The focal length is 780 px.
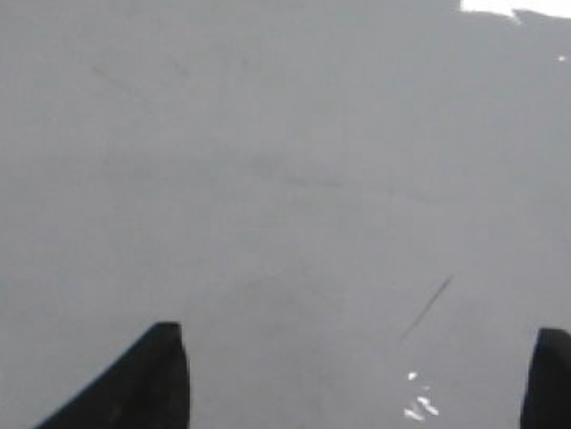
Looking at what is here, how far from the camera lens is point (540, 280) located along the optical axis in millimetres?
164

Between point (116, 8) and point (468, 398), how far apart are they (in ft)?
0.38

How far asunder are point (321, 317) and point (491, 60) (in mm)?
68

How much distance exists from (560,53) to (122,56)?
9.9cm

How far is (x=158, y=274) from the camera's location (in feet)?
0.56

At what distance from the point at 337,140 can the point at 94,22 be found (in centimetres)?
6.1

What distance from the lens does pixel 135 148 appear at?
17.5cm

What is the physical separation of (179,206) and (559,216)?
83 millimetres

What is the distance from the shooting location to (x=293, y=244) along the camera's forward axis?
0.558 ft

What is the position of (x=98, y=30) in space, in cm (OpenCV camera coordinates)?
(-4.2, -4.1, 17.8)

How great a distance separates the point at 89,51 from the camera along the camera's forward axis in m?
0.18

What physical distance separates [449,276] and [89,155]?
8.3 centimetres

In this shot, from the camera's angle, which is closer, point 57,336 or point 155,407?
point 155,407

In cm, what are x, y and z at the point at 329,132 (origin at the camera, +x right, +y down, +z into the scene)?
(1.0, -1.8, 17.2)

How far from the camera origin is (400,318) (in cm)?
16.7

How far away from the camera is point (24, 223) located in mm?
176

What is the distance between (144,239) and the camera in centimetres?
17.3

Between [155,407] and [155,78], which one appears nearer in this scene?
[155,407]

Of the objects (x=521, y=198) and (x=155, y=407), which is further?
(x=521, y=198)

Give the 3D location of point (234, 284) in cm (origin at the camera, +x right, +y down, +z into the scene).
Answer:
(-1.1, 1.5, 17.0)

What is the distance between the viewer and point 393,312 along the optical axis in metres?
0.17
